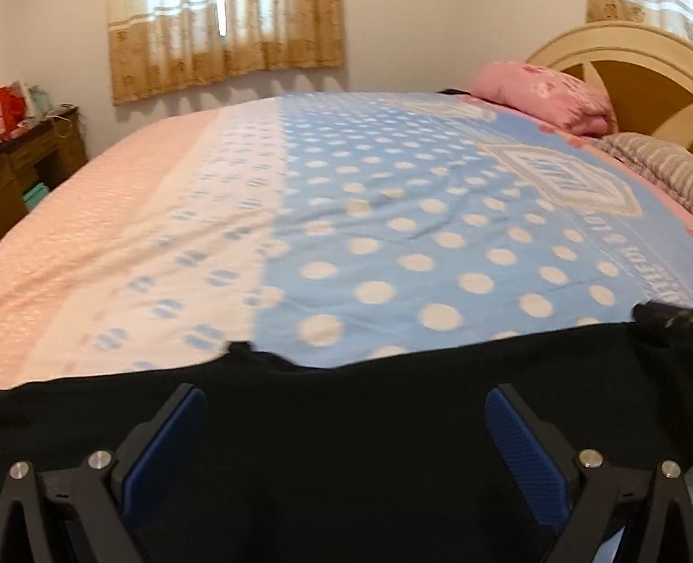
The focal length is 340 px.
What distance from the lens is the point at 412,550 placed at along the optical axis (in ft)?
0.376

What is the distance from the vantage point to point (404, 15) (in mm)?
1662

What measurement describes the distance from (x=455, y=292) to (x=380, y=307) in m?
0.066

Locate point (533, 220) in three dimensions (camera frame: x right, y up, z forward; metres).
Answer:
(0.235, 0.078, 0.372)

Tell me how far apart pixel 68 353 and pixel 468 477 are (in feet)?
1.004

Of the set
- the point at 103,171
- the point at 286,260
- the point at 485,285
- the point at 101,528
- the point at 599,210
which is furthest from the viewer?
the point at 103,171

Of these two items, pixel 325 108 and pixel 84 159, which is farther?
pixel 84 159

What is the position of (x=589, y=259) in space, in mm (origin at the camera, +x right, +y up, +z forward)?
(276, 28, 309)

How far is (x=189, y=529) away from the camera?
11.7cm

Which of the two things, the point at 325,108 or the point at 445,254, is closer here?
the point at 445,254

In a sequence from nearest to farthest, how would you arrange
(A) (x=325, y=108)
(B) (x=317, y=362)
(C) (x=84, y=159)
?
(B) (x=317, y=362)
(A) (x=325, y=108)
(C) (x=84, y=159)

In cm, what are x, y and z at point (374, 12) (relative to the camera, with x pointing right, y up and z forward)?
(18.0, 171.9, 163.8)

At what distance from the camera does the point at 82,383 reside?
17.4cm

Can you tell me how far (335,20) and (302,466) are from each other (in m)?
2.249

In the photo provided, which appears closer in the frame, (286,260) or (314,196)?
(286,260)

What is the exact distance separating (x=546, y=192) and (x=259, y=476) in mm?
523

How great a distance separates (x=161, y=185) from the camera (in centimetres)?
48.6

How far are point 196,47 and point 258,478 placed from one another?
2.261m

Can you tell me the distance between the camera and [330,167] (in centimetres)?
49.9

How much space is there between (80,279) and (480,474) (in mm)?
402

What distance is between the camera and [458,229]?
35.0 cm

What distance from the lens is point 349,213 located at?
37.8 centimetres

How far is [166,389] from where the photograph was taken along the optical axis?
0.179 metres
